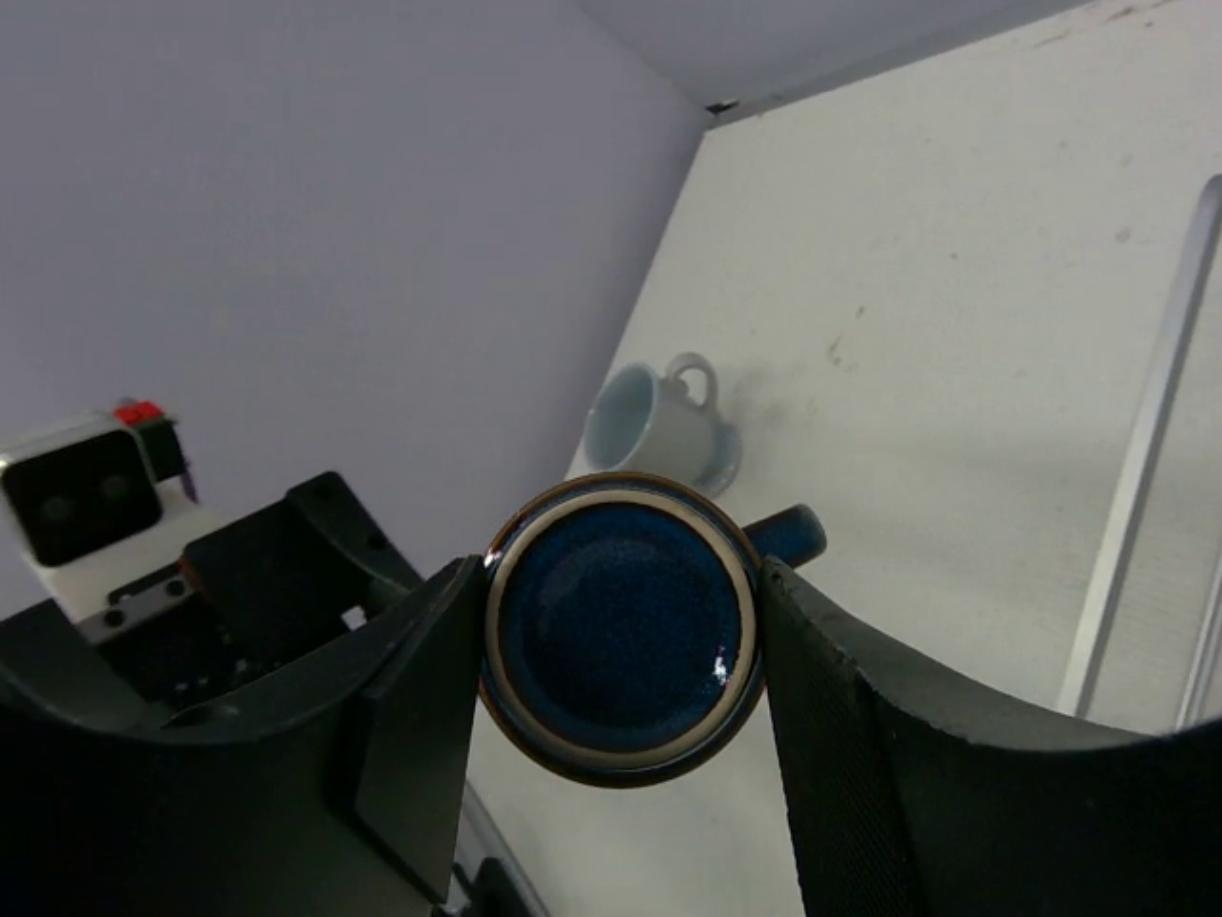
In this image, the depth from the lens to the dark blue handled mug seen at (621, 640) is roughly 0.138 m.
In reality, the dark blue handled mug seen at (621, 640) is 0.051 m wide.
